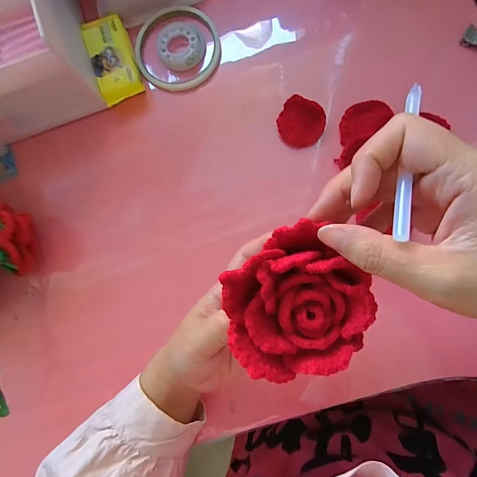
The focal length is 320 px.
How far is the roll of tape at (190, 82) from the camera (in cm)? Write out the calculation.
Opposite edges: (134, 49), (221, 49)
Physical span ≈ 9.1 cm
Apparent span = 221 - 134 = 87 px
Distance = focal length * physical span / apparent span = 320 * 9.1 / 87 = 33.5 cm
